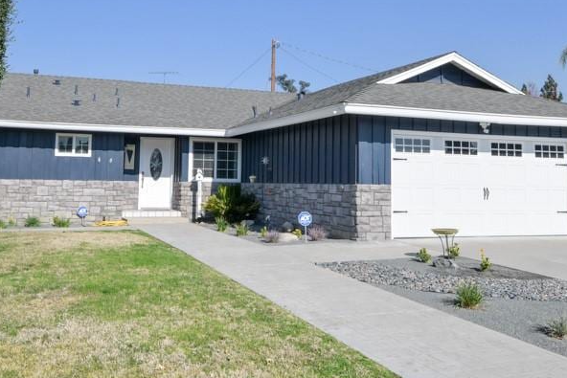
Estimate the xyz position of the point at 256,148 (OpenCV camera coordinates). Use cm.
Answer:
(-88, -127, 1680)

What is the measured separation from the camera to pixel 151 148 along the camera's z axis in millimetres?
17067

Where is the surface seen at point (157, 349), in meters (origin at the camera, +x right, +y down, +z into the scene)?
(-1.05, 1.32, 4.51)

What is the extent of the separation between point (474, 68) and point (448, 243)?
535cm

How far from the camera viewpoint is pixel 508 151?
44.2 ft

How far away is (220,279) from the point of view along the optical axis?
754 centimetres

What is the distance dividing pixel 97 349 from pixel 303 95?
15385 millimetres

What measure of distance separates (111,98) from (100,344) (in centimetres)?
1466

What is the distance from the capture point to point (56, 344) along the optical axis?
4542 millimetres

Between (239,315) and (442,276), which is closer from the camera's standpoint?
(239,315)

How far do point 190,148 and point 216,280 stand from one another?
10270 mm

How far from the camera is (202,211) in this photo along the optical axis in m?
16.8

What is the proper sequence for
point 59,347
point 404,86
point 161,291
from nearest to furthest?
point 59,347, point 161,291, point 404,86

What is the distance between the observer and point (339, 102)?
1146cm

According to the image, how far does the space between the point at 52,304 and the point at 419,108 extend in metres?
8.53

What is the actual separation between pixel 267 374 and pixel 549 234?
1182 cm

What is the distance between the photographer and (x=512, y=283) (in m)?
7.88

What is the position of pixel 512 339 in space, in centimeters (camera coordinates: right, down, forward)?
(210, 137, 530)

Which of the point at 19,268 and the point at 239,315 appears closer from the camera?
the point at 239,315

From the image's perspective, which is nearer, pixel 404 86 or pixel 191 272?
pixel 191 272

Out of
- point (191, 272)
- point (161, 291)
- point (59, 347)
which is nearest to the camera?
point (59, 347)

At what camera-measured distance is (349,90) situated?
1397cm

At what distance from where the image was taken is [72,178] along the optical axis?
15.7 m
